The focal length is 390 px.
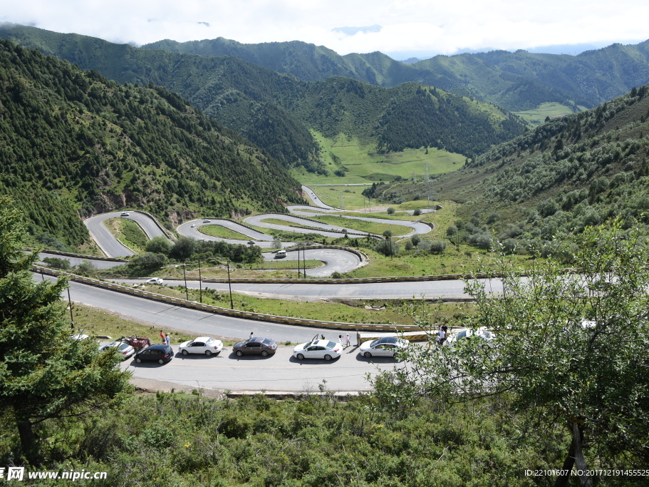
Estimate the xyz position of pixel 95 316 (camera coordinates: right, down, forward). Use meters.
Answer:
(-21.64, 6.87, 37.03)

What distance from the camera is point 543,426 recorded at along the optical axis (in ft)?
41.8

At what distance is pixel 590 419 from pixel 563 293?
3.50m

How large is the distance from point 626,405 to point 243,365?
70.4 feet

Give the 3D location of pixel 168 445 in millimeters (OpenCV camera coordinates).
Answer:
(-5677, 7335, 14301)

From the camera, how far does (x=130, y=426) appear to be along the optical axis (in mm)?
15417

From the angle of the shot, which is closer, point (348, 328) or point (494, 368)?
point (494, 368)

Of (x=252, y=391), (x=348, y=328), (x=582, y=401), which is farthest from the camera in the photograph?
(x=348, y=328)

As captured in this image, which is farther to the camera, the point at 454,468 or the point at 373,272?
the point at 373,272

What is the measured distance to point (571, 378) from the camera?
9.13 meters

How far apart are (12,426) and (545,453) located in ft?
59.3

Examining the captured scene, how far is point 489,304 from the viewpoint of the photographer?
480 inches

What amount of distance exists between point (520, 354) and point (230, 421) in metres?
12.0

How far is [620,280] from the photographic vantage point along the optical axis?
1049cm

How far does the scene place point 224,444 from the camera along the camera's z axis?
14.6 m

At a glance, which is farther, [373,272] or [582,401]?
[373,272]

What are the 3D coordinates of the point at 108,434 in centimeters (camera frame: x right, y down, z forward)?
(-801, 709, 1457)

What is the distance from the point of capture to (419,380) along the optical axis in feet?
42.6

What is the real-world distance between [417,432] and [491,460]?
2882mm

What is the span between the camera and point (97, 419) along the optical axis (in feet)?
52.4

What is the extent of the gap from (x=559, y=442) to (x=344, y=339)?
17.4 m

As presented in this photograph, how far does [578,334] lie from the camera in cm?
1036

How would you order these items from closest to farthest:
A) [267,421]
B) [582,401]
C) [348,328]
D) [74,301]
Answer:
1. [582,401]
2. [267,421]
3. [348,328]
4. [74,301]
